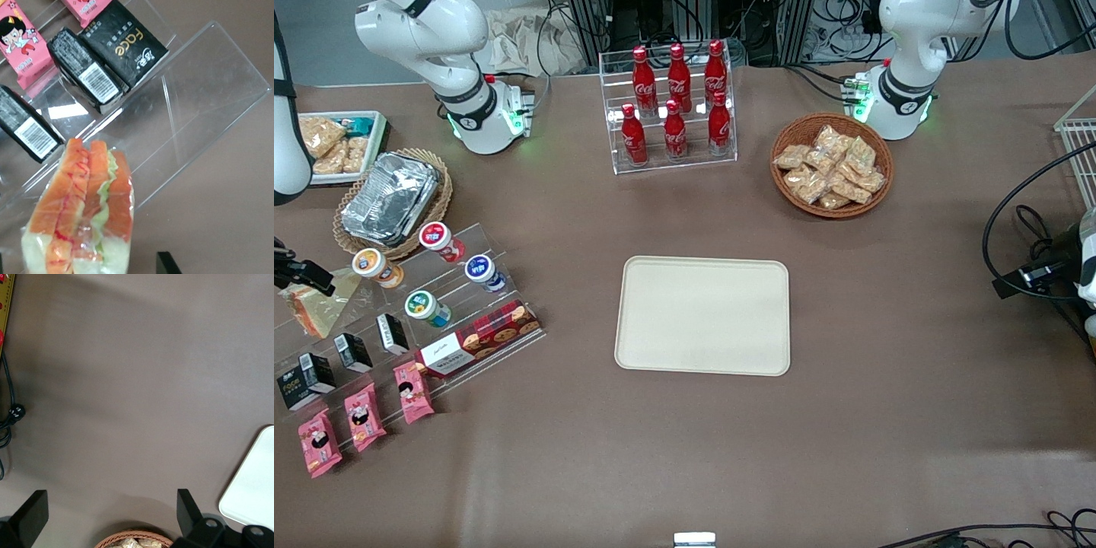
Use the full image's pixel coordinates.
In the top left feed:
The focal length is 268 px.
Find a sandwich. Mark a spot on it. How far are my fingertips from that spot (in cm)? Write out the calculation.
Where the fingertips would meet: pixel (81, 255), depth ~ 15.5 cm
Sandwich: pixel (79, 241), depth ~ 11.6 cm
Ahead = object depth - fingertip depth = 11.6 - 15.5 = -3.9 cm
Right of the fingertips ~ 0.2 cm
Down from the fingertips ~ -1.9 cm
Distance = sqrt(ahead**2 + right**2 + down**2) = sqrt((-3.9)**2 + 0.2**2 + (-1.9)**2) = 4.3 cm
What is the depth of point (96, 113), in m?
0.357
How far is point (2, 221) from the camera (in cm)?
35.2
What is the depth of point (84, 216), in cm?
12.5
